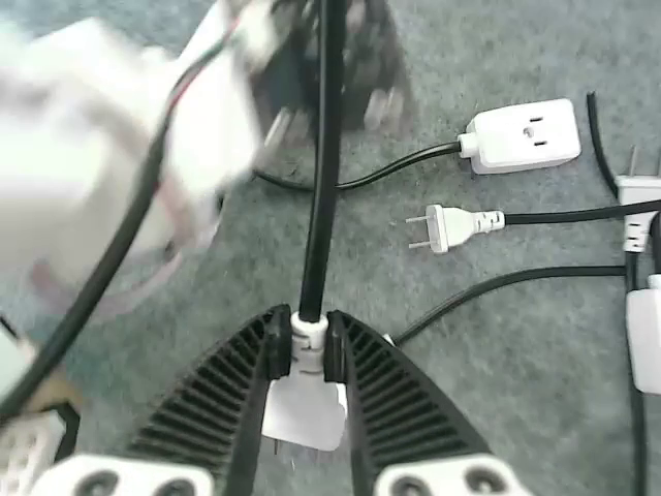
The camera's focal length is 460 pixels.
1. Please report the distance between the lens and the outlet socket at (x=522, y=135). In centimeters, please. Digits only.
22.8
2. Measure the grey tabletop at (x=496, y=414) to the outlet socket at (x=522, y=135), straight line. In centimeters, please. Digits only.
13.9
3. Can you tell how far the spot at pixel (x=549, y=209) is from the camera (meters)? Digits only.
0.246
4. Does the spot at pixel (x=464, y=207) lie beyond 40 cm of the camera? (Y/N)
N
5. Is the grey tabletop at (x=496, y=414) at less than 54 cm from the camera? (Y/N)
Y
